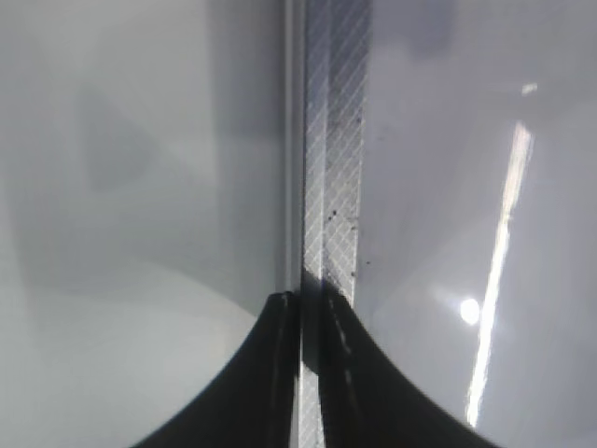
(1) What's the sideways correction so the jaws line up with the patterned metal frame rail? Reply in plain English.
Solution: The side offset from the fingertips to the patterned metal frame rail works out to 0.5 centimeters to the right.
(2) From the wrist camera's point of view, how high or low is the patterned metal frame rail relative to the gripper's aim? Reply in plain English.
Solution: To line the gripper up with the patterned metal frame rail in its own frame, it must move 7.4 centimeters up.
